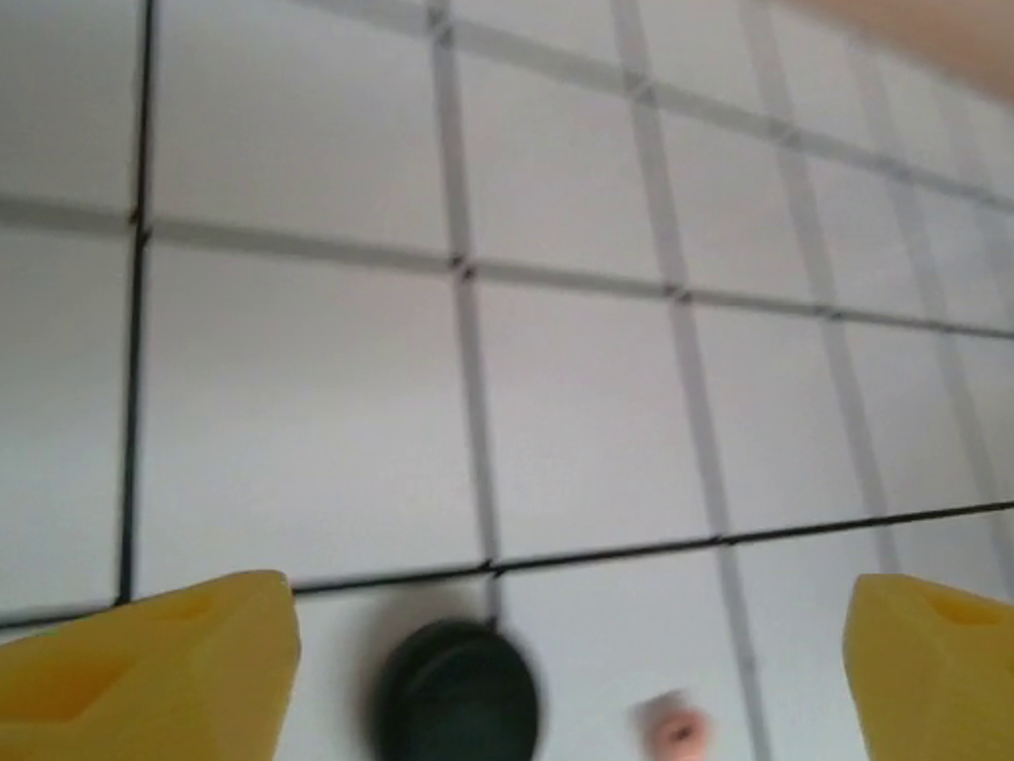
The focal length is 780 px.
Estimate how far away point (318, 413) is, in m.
0.225
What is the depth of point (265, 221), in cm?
23.5
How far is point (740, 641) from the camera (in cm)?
28.5
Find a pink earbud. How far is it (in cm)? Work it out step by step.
Position in the image: (679, 736)
Endpoints: (655, 760), (705, 749)
Size in the image = sqrt((705 - 655)^2 + (760 - 749)^2) = 51 px
Physical size ≈ 1.7 cm
Depth = focal length * physical size / size in the image = 780 * 1.7 / 51 = 26.0 cm
